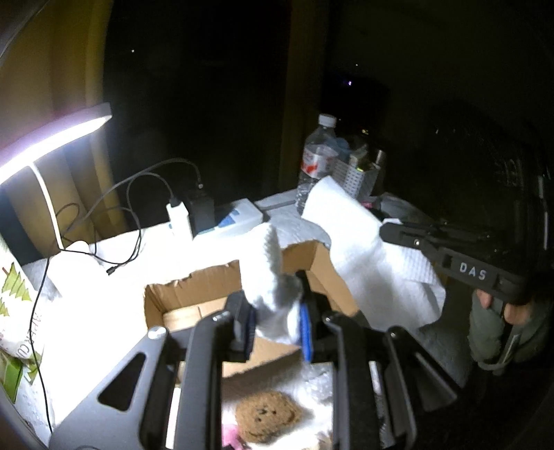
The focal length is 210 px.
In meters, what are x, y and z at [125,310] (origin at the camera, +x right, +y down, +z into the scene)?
(-0.227, 0.131, 0.240)

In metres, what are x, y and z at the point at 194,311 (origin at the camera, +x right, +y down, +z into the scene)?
(-0.114, 0.123, 0.264)

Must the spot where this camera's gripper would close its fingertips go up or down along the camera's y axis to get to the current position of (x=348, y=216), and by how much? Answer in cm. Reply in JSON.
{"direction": "up", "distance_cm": 4.2}

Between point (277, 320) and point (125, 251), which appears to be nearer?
point (277, 320)

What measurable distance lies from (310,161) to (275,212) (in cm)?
14.2

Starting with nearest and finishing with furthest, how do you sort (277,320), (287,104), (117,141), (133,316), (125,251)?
(277,320) → (133,316) → (125,251) → (117,141) → (287,104)

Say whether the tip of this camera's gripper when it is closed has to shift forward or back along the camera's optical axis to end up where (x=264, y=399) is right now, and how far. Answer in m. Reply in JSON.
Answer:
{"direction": "forward", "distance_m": 0.039}

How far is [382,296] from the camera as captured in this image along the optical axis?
0.18 m

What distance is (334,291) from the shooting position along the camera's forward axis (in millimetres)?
308

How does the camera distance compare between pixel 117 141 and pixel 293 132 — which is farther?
pixel 293 132

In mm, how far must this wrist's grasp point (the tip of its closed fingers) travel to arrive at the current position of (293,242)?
282

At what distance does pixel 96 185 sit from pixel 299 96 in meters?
0.86

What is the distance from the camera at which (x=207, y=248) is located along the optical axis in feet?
1.19

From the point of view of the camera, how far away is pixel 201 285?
258 mm

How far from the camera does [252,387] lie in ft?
0.66

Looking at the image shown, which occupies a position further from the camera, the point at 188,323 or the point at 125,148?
the point at 125,148

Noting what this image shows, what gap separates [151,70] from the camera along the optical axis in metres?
0.34

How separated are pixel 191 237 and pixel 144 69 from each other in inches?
16.64

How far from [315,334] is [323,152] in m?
0.36

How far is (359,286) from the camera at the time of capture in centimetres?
19.6

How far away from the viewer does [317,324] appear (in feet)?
0.26

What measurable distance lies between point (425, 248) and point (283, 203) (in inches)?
15.13

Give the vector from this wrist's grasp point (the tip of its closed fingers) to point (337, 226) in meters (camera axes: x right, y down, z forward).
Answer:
(0.066, -0.031, 0.089)

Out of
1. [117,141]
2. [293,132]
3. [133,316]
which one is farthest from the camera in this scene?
[293,132]

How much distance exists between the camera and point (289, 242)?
406 mm

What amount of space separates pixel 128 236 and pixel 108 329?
0.625 feet

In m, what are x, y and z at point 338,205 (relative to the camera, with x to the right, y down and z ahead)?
(0.066, -0.019, 0.218)
